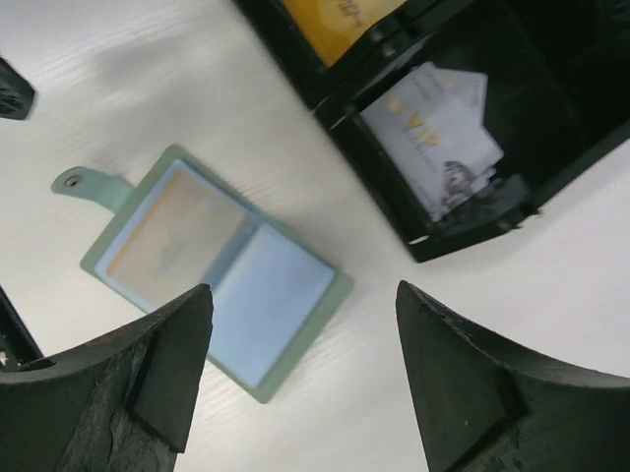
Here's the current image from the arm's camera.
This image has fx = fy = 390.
* **point x=597, y=133 distance from viewpoint (cm):** 22.8
* **point x=26, y=179 camera distance (cm):** 25.4
* **camera proximity point x=149, y=375 vs point x=189, y=131:** point x=149, y=375
* **point x=58, y=75 z-depth (cm):** 25.2
